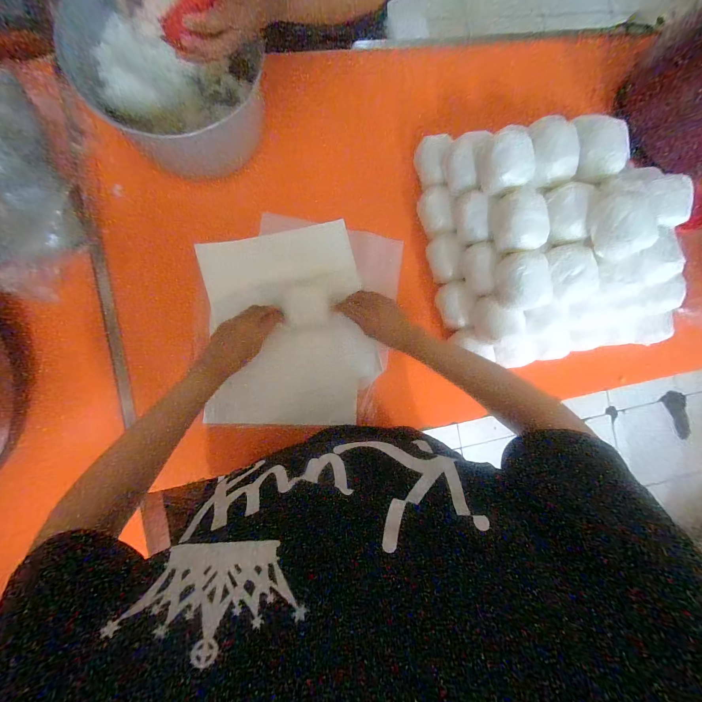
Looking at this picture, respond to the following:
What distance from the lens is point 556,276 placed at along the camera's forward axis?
43.0cm

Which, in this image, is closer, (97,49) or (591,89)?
(97,49)

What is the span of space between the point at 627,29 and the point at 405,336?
60.7 centimetres

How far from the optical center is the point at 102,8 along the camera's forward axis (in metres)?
0.420

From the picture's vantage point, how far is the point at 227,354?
43.9 cm

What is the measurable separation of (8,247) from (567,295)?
738mm

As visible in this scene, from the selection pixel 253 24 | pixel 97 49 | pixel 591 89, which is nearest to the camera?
pixel 97 49

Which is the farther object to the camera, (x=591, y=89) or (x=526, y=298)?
(x=591, y=89)

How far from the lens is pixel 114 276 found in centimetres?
47.9

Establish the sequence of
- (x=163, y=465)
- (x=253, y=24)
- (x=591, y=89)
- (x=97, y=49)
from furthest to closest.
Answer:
(x=591, y=89) > (x=253, y=24) > (x=97, y=49) > (x=163, y=465)

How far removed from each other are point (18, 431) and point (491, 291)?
690 mm

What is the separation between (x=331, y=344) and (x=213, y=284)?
0.197 metres

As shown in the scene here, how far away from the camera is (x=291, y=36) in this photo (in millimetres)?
548

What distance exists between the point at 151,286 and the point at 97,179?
0.163 metres

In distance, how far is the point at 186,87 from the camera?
0.491m

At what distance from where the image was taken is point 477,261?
0.473 metres

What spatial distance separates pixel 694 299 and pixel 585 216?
0.306m

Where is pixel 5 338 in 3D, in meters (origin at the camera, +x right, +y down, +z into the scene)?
(-0.457, -0.017, 0.419)

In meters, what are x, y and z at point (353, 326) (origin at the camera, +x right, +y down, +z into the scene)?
(0.003, -0.040, 0.508)

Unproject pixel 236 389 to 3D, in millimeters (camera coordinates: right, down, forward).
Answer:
(-160, 53, 444)

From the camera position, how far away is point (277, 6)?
51.6 cm

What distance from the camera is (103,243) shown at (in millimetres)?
462

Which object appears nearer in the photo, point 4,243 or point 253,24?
point 4,243
